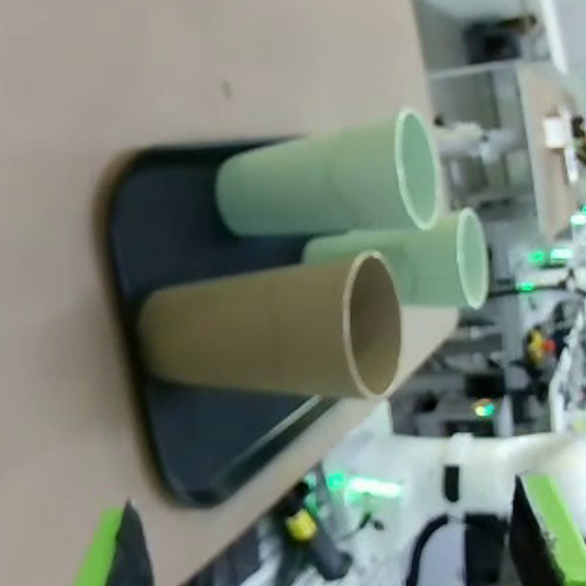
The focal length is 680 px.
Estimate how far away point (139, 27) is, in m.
0.477
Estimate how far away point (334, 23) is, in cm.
77.3
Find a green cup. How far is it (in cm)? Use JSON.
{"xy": [362, 178], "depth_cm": 46.2}
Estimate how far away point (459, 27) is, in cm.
461.8
